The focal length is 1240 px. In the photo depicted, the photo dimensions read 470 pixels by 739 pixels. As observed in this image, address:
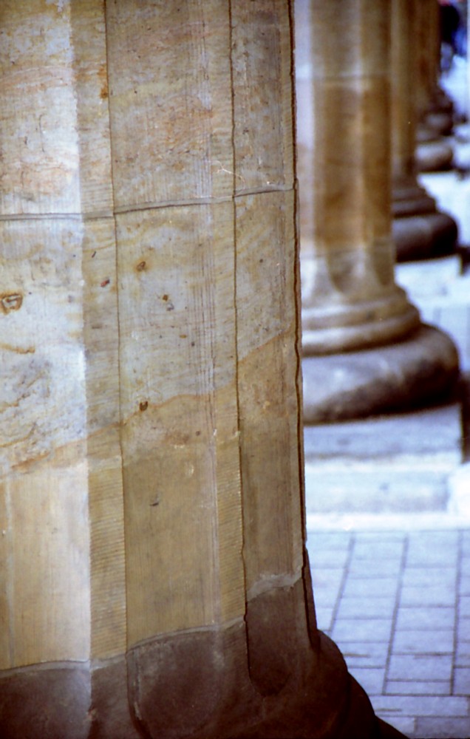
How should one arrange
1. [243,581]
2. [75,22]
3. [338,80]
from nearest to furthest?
[75,22] < [243,581] < [338,80]

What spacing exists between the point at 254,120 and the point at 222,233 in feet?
0.78

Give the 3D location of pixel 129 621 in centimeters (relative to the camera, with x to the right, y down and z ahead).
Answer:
(-20, 48, 238)

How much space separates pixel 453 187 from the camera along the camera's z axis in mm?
15258

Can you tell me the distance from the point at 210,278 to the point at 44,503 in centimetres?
52

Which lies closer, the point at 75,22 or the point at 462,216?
the point at 75,22

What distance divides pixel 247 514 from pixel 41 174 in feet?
2.65

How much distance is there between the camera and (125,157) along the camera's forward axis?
2207 mm

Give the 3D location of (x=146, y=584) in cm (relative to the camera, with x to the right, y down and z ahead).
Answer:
(-17, 41, 239)

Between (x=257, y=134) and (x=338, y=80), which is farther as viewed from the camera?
(x=338, y=80)

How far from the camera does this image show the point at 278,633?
2.63 meters

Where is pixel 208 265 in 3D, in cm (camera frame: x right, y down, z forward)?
(-5, -20, 233)

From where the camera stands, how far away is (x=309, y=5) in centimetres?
584

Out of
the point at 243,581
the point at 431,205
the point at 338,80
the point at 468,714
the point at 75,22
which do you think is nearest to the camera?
the point at 75,22

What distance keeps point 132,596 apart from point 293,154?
94cm

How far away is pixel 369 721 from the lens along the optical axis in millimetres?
2789

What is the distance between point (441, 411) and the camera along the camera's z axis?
6090 mm

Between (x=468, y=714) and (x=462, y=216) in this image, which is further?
(x=462, y=216)

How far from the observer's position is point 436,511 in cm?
511

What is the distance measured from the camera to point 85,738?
2367 mm

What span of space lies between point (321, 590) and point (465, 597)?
1.63 ft

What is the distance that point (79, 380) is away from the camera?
2246mm

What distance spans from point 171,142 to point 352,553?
268cm
